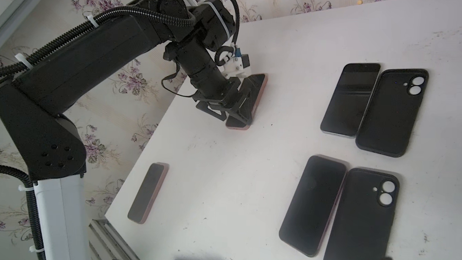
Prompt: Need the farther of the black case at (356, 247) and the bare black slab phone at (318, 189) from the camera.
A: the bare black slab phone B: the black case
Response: A: the bare black slab phone

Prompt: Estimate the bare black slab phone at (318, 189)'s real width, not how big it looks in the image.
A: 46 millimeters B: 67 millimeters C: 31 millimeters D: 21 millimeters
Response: B: 67 millimeters

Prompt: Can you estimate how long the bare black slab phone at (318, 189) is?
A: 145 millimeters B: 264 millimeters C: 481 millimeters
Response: A: 145 millimeters

